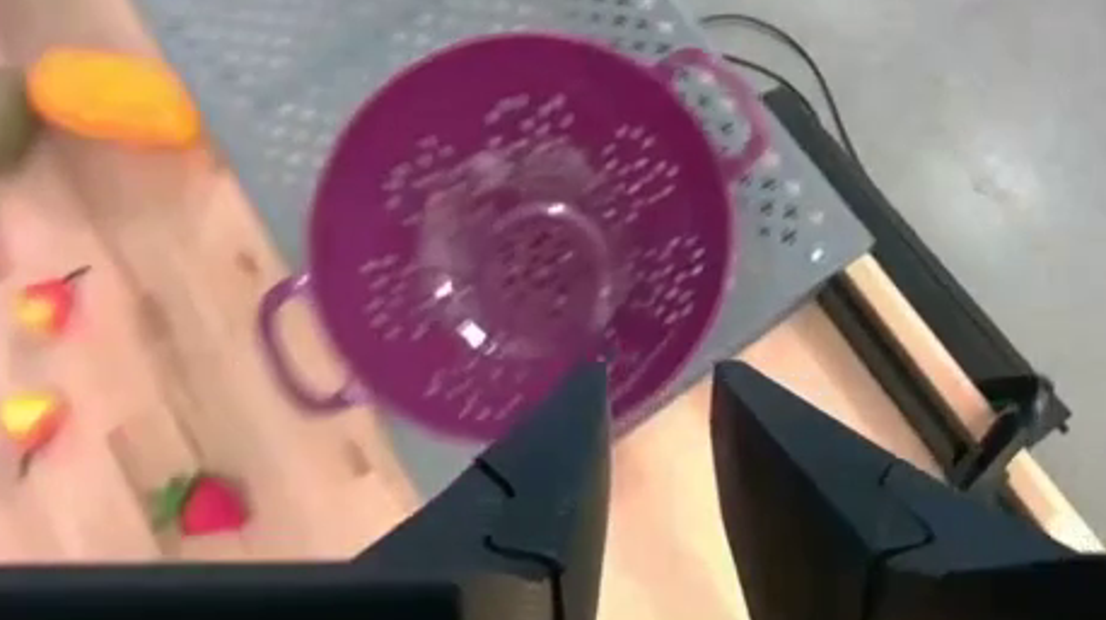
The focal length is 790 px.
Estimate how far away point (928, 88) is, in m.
1.410
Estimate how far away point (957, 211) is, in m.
1.354
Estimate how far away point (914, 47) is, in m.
1.432
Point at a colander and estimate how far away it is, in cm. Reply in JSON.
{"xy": [522, 225], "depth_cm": 32.2}
